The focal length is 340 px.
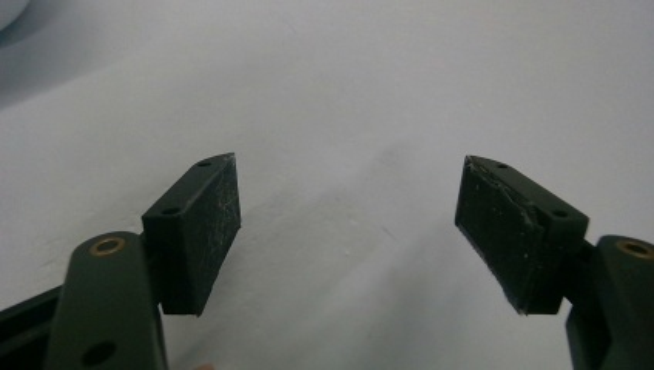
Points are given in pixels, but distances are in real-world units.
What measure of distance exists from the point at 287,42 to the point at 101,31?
3.14 inches

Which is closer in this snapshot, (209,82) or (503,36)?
(209,82)

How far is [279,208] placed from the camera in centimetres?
12.6

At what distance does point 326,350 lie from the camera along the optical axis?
4.35 inches

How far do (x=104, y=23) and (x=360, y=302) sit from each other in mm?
158

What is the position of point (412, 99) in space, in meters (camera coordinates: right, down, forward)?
(0.039, -0.040, 0.154)

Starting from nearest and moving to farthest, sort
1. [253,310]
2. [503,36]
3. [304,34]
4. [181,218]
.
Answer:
[181,218] < [253,310] < [304,34] < [503,36]

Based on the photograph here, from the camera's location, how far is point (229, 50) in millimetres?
149

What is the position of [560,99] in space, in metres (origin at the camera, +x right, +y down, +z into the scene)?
(0.119, -0.044, 0.169)

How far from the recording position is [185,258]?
71mm

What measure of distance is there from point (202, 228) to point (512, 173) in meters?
0.080

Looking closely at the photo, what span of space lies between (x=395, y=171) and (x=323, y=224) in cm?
3.8

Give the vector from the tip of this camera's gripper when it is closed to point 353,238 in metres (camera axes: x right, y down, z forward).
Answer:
(0.005, 0.025, 0.018)

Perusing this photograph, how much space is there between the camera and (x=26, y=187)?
0.115 m

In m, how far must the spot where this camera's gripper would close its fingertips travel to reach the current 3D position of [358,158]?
0.033

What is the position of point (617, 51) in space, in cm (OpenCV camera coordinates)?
(16.5, -7.6, 18.9)

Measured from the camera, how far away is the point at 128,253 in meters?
0.067

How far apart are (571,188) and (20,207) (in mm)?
217

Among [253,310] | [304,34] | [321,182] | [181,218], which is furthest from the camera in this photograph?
[304,34]

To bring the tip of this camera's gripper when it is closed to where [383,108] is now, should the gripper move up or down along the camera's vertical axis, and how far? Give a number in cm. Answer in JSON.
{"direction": "up", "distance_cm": 3.0}

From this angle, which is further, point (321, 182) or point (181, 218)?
point (321, 182)

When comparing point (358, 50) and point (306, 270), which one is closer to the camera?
point (306, 270)

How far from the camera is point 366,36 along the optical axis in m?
0.164

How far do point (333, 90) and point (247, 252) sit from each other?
0.260ft

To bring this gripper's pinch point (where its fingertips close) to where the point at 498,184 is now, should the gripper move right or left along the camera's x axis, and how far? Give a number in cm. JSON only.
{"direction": "right", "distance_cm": 3.9}

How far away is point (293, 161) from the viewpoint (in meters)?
0.134

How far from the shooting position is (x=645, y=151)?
165 millimetres
